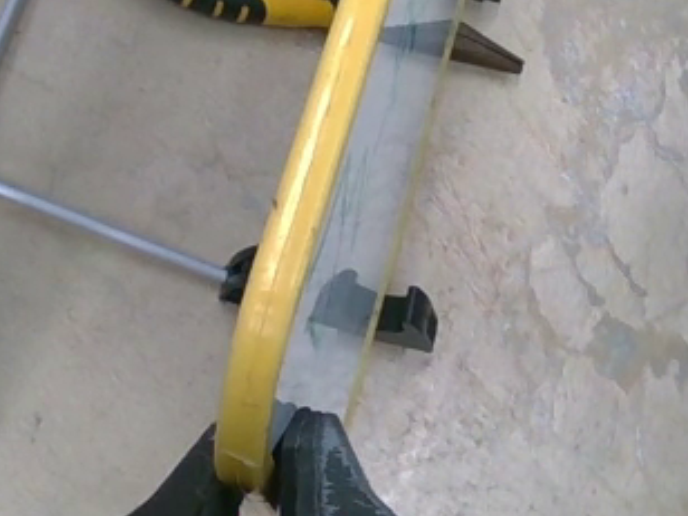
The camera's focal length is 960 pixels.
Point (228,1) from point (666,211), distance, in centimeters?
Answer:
about 19.6 cm
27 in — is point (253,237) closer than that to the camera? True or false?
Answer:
true
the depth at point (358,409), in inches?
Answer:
about 13.0 in
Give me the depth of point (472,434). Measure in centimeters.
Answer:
about 34.1 cm
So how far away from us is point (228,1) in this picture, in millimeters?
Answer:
about 341 mm
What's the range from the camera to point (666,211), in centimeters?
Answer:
about 39.8 cm
